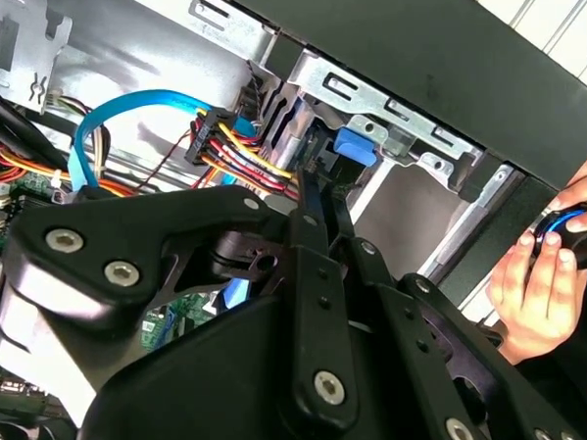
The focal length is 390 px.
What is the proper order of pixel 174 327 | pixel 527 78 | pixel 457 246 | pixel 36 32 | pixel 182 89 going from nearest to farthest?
1. pixel 527 78
2. pixel 457 246
3. pixel 36 32
4. pixel 182 89
5. pixel 174 327

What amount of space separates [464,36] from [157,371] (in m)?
0.13

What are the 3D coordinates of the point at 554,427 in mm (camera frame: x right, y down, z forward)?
(55, 43, 81)

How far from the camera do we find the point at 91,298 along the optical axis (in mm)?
64

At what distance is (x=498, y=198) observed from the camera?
0.532 feet

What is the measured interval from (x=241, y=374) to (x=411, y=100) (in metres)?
0.11

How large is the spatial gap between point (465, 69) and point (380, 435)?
117 mm

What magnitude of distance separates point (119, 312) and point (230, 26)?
9.1 cm

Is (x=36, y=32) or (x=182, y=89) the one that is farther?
(x=182, y=89)

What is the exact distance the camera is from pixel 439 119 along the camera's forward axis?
0.456ft

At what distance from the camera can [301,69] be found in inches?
4.99

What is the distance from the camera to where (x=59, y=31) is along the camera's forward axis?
203mm

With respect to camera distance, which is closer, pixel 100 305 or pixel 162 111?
pixel 100 305

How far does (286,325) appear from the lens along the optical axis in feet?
0.25

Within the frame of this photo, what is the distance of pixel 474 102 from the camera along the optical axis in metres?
0.14

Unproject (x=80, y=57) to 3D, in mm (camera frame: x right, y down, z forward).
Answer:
(-146, -112, 262)

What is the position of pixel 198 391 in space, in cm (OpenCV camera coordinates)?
(-1.5, 2.7, 6.1)

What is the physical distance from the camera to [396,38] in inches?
4.84

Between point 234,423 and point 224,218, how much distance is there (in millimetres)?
51

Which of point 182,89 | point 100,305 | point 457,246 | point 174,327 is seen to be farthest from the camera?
point 174,327

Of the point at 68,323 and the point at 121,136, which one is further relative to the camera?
the point at 121,136

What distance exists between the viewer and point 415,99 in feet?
0.44

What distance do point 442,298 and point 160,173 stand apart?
25.5cm
